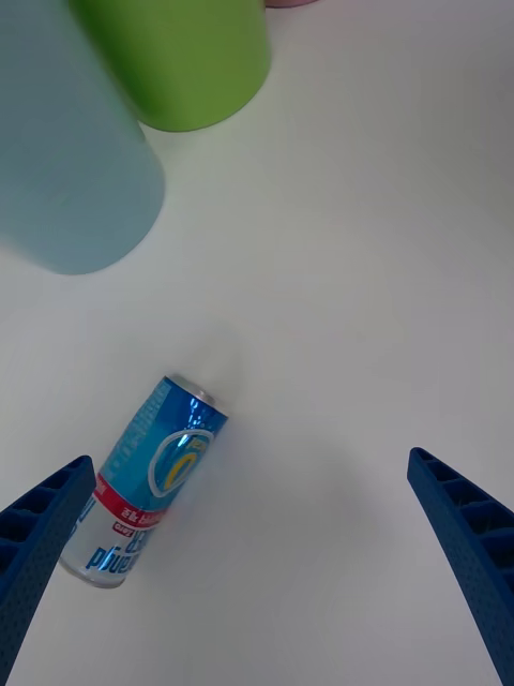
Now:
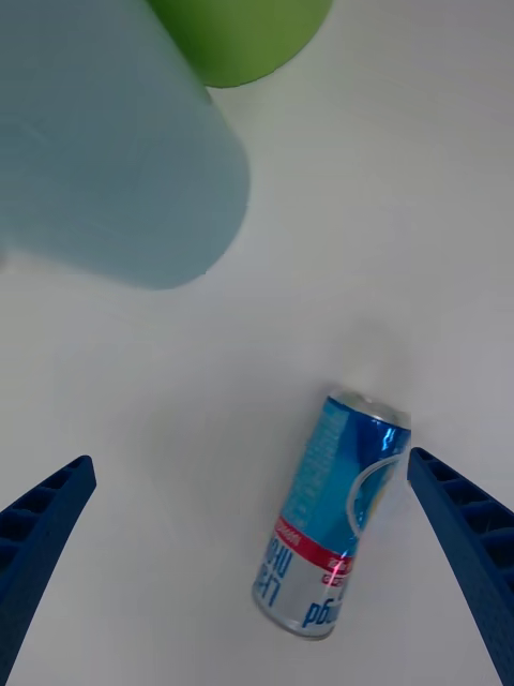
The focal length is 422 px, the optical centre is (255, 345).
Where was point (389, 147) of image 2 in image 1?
[267, 199]
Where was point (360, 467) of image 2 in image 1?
[168, 433]
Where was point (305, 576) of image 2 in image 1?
[100, 521]
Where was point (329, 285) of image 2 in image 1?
[198, 294]
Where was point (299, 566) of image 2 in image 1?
[97, 512]
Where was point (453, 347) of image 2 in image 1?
[277, 359]
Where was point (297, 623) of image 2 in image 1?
[83, 566]
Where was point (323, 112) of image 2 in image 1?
[228, 163]
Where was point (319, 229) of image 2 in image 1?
[202, 250]
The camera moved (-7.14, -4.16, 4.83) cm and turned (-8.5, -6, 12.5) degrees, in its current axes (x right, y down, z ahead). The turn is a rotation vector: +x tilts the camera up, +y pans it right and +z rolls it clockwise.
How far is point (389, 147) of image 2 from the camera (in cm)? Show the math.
Same point in image 1: (267, 199)
Lens distortion: small
Without the rotation = (267, 199) rotated by (8.5, 6, -12.5) degrees = (272, 120)
Disparity in x = 272 - 389 = -117 px
Pixels from centre = 272 - 255 = 17 px
Depth = (focal length × move right - pixels from centre × move ahead) / disparity = (422 × (-7.14) - 17 × 4.83) / (-117) = (-3013.08 - 82.11) / (-117) = -3095.19 / (-117) = 26.5 cm
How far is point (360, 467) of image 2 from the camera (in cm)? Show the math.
Same point in image 1: (168, 433)
Lens distortion: small
Without the rotation = (168, 433) rotated by (8.5, 6, -12.5) degrees = (228, 380)
Disparity in x = 228 - 360 = -132 px
Pixels from centre = 228 - 255 = -27 px
Depth = (focal length × move right - pixels from centre × move ahead) / disparity = (422 × (-7.14) - (-27) × 4.83) / (-132) = (-3013.08 - (-130.41)) / (-132) = -2882.67 / (-132) = 21.8 cm
